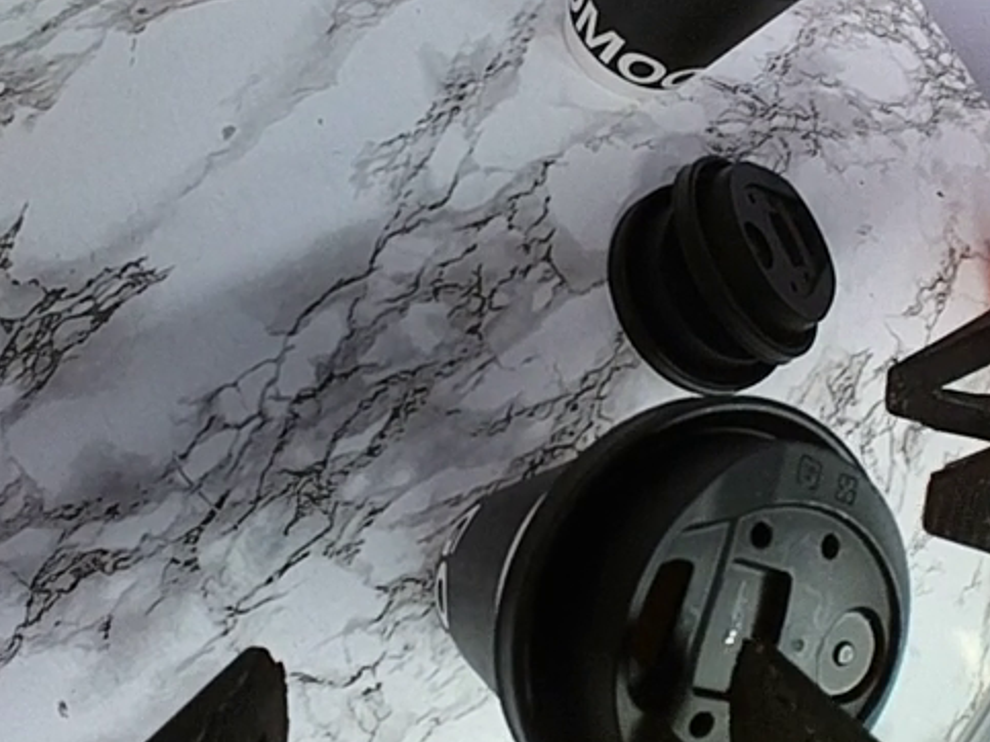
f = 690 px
Give the horizontal offset in the image from the fingertips to the black lid located at (718, 523). Answer in centimeters. Answer: Right 3.4 cm
To aim at the black lid located at (718, 523), must I shift up or down in what my camera sees? Answer: Up
How far forward must the end effector still travel before its fingertips draw level with the black lid located at (718, 523)? Answer in centimeters. Answer: Approximately 1.9 cm
